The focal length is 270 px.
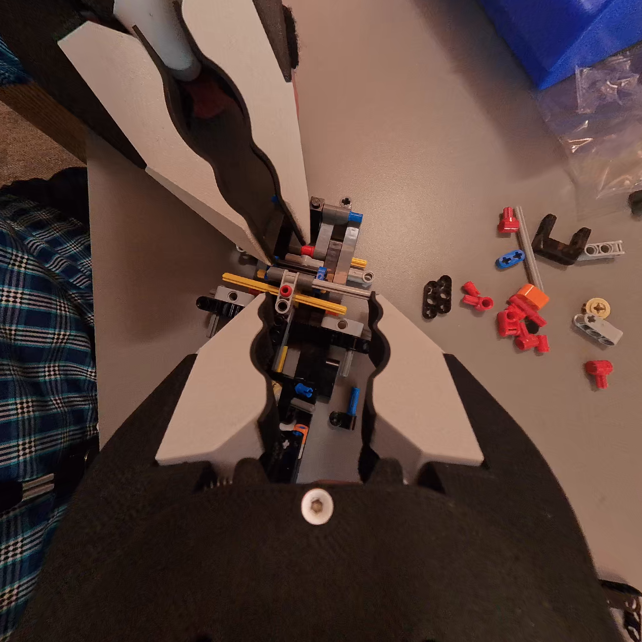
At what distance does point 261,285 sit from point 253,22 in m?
0.102

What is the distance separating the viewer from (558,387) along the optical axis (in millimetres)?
156

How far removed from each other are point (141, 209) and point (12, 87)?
450 millimetres

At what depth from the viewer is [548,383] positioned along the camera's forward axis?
0.157 metres

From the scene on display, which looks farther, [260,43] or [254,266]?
[254,266]

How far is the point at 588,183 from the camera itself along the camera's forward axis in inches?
6.54

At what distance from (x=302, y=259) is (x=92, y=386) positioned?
16.4 cm

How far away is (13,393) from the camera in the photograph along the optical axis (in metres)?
0.135

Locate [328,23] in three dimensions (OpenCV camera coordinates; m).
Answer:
(0.005, -0.213, 0.193)

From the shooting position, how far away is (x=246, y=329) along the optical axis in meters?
0.102

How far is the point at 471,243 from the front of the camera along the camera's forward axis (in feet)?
0.555

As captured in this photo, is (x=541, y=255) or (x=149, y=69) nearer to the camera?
(x=149, y=69)

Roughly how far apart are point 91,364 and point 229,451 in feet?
0.550

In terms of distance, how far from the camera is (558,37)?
0.139 m

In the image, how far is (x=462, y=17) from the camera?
186 millimetres

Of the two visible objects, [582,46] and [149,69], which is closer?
[149,69]

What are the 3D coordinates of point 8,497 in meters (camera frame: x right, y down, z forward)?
(-0.144, 0.081, 0.124)

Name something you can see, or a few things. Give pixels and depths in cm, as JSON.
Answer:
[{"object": "yellow axle", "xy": [250, 281], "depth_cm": 15.0}, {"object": "blue box", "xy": [555, 34], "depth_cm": 13.9}, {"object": "chassis", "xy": [312, 364], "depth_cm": 15.7}]
